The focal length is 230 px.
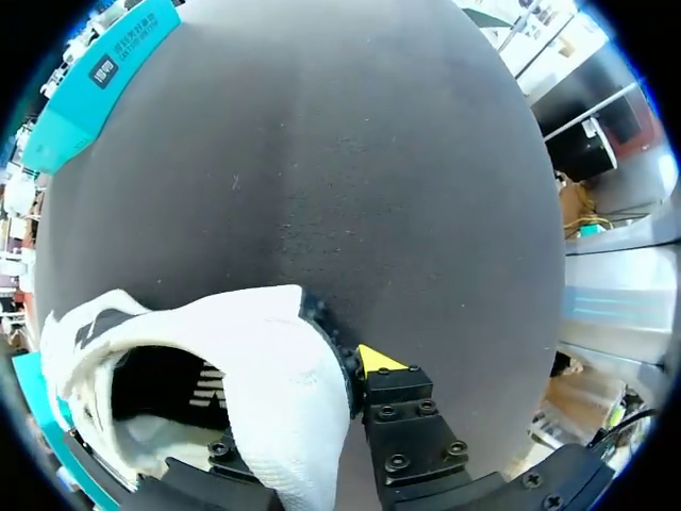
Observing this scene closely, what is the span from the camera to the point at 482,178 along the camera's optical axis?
162 millimetres

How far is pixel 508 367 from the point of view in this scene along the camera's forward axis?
6.07 inches

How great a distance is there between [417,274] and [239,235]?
13.0cm

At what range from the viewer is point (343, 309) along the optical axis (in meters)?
0.150

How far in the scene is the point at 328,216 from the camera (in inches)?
6.02

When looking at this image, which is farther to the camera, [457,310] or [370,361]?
[457,310]

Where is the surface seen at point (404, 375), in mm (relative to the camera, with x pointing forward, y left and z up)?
(78, -26, -45)

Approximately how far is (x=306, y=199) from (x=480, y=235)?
0.141 metres

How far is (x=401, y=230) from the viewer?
155 mm

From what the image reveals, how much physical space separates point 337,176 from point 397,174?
1.78 inches

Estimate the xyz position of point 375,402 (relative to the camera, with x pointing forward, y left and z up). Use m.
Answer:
(0.068, -0.013, -0.050)

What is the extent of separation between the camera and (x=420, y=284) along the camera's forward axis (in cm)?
15.3

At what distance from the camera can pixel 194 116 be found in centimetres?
15.3

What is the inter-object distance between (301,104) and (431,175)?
0.124 m

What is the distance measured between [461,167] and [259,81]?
0.207 m

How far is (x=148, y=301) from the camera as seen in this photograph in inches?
5.55

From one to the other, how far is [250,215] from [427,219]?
5.07 inches

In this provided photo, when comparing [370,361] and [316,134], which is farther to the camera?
[316,134]

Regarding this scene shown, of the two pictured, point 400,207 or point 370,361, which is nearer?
point 370,361

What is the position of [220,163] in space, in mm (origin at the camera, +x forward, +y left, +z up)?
(151, 95, 78)

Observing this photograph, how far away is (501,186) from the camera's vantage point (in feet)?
0.533
